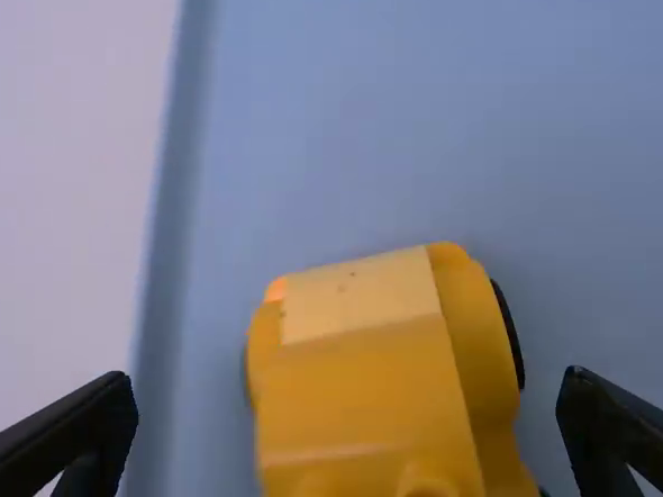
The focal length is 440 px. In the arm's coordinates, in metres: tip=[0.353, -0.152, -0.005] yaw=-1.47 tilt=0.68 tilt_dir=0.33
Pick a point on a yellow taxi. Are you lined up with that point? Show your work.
Yellow taxi: at (363, 397)
Spot straight below the gripper: (345, 394)
Error right in the picture ≈ 0.006 m
Error up in the picture ≈ 0.002 m
Picture right, in the arm's axes = (cos(yaw), sin(yaw)) = (cos(-1.47), sin(-1.47)) = (0.101, -0.995)
Picture up, in the arm's axes = (-sin(yaw), cos(yaw)) = (0.995, 0.101)
Move = error right * picture right + error up * picture up = 0.006 * (0.101, -0.995) + 0.002 * (0.995, 0.101) = (0.003, -0.006) m
New position = tip + move = (0.353, -0.152) + (0.003, -0.006) = (0.356, -0.158) m
Length of the move = sqrt(0.003^2 + (-0.006)^2) = 0.007 m
Lined up (within 0.02 m)? 0.007 < 0.02, so yes
